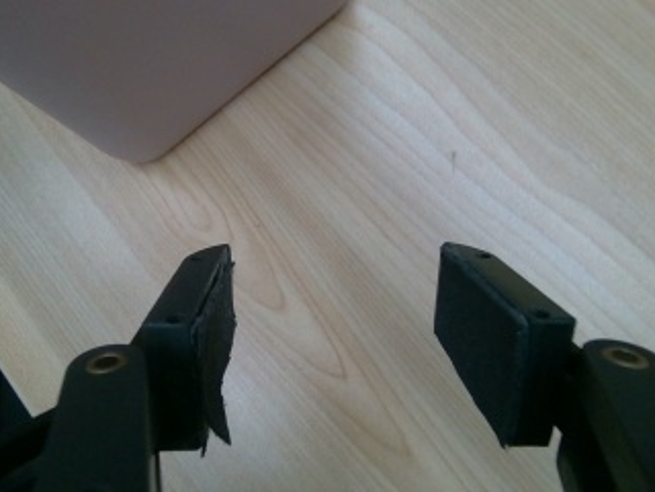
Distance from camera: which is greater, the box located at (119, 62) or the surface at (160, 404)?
That would be the box located at (119, 62).
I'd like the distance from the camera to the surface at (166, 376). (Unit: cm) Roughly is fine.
7 cm, roughly.
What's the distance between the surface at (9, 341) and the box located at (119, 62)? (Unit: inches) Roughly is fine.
Around 6 in.
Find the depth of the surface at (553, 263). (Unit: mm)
The camera is 196 mm from the surface at (553, 263).
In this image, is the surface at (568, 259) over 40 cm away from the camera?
No
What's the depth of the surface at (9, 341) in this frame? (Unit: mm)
Roughly 198 mm.
